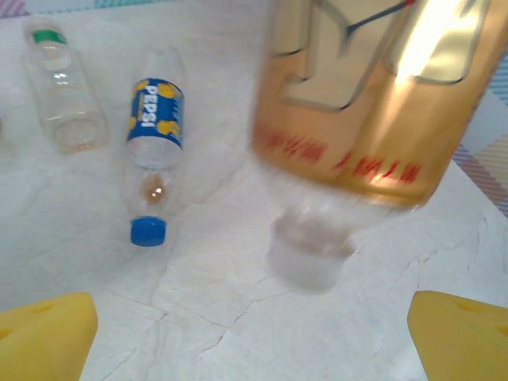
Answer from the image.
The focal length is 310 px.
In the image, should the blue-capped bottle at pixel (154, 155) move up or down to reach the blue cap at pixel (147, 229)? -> down
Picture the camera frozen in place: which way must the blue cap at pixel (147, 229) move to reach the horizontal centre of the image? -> right
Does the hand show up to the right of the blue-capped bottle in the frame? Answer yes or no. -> Yes.
